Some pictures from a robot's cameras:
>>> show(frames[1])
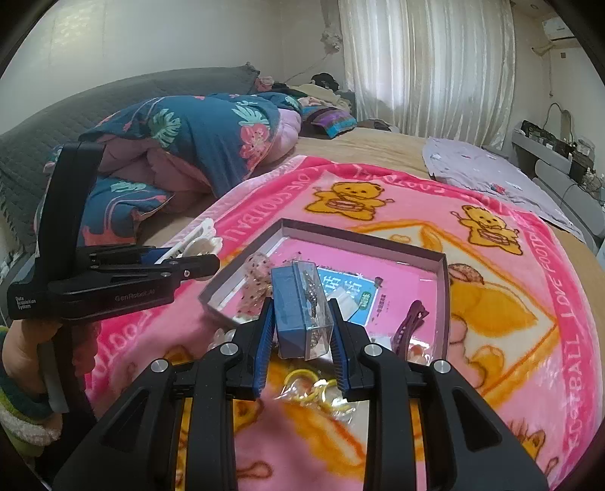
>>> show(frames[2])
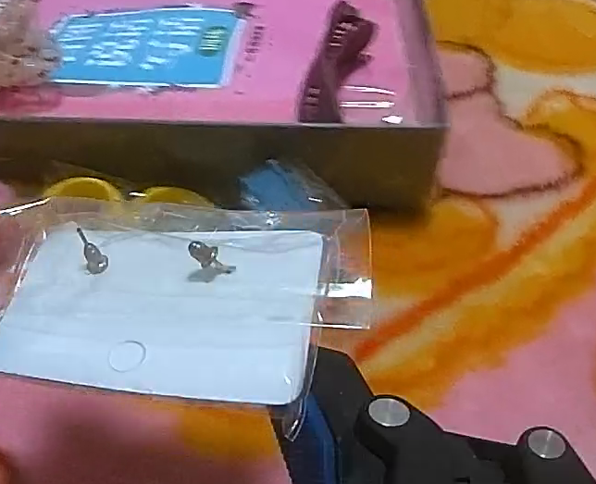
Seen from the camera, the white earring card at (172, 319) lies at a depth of 3.9 inches.
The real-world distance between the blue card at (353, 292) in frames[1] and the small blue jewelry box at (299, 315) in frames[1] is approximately 9.1 inches.
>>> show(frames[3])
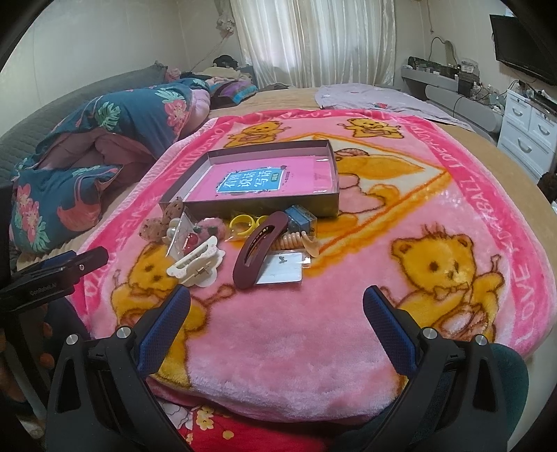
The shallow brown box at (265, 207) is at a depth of 11.9 inches.
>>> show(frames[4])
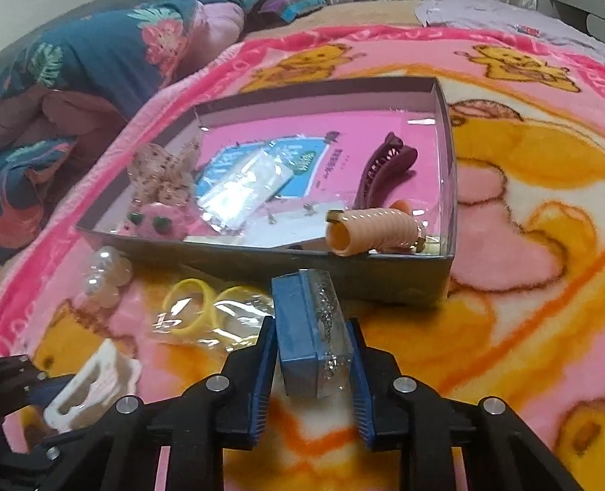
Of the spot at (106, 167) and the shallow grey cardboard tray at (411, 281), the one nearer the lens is the shallow grey cardboard tray at (411, 281).
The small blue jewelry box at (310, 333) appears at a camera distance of 3.9 inches.
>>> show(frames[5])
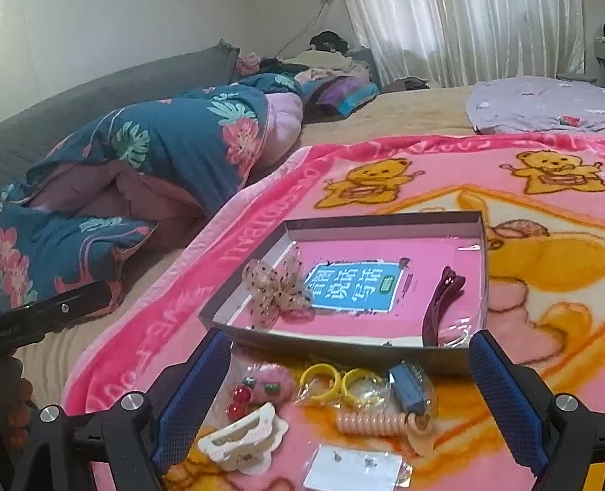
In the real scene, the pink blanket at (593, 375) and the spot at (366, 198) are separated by 18.3 inches, point to point.
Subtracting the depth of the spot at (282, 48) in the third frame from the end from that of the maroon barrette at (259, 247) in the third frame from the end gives -67.7 inches.
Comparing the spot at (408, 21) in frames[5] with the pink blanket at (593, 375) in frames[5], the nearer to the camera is the pink blanket at (593, 375) in frames[5].
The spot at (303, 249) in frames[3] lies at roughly 9.9 inches from the camera.
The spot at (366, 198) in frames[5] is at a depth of 22.8 inches.
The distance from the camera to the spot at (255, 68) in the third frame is 85.2 inches.
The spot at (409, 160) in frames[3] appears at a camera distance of 15.8 inches.
